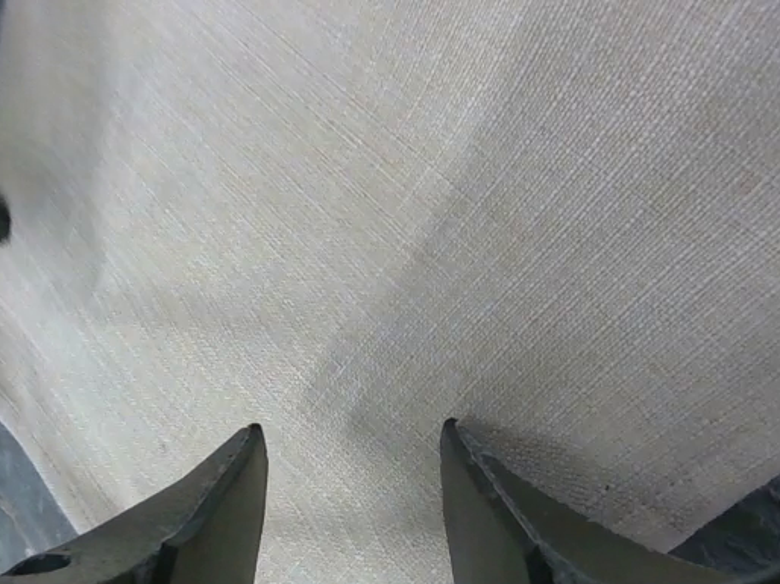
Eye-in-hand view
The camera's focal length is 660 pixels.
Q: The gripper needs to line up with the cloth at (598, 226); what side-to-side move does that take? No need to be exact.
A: Measured left/right from the fingertips, the cloth at (598, 226) sits 5 cm right.
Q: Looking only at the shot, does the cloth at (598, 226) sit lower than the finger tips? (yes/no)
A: No.
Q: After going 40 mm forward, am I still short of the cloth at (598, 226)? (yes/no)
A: No
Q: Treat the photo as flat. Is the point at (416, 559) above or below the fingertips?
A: In the photo, the point at (416, 559) is below the fingertips.
